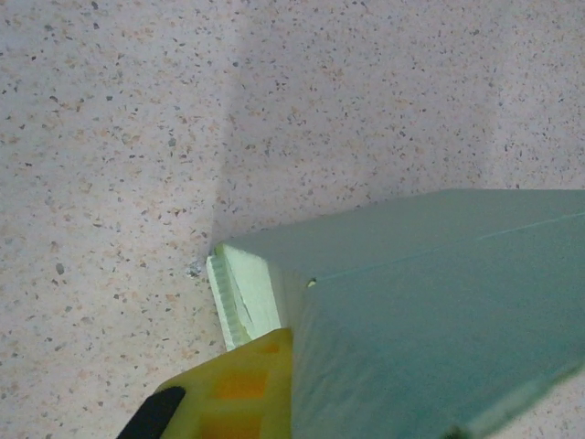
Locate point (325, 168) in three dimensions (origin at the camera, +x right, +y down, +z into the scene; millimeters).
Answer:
(21, -32, 227)

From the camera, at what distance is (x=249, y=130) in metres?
0.213

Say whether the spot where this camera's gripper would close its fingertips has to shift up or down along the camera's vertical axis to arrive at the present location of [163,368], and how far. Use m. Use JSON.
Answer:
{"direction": "down", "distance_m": 0.043}

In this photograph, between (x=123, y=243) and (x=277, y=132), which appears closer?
(x=123, y=243)

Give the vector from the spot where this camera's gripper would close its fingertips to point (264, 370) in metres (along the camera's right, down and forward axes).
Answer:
(-0.007, -0.004, -0.023)

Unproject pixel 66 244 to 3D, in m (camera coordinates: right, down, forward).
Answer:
(-0.112, 0.013, 0.175)

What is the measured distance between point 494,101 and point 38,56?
0.310 metres

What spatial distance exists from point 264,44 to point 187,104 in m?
0.065

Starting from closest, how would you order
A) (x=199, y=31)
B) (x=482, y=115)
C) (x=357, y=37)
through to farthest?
(x=199, y=31) < (x=357, y=37) < (x=482, y=115)

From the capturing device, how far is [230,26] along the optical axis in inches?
8.53

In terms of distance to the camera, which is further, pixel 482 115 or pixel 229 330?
pixel 482 115

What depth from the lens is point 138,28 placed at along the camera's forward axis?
19.8cm

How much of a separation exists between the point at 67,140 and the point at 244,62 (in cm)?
10.9

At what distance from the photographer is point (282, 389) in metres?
0.063

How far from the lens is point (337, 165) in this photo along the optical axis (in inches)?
9.06

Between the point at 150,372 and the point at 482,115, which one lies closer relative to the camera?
the point at 150,372

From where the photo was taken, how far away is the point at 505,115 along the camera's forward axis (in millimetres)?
286

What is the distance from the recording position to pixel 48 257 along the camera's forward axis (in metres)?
0.172

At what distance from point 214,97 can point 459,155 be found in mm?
181

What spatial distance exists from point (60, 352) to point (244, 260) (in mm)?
107

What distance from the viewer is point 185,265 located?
0.193 metres

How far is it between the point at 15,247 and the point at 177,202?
0.078 meters

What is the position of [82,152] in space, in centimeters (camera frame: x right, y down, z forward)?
(-10.8, -3.4, 18.2)

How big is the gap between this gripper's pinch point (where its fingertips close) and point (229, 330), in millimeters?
98

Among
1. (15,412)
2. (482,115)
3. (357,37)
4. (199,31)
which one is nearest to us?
(15,412)

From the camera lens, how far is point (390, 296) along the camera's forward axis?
7.3cm

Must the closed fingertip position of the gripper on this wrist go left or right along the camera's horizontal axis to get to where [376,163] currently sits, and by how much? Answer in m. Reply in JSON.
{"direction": "right", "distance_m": 0.055}
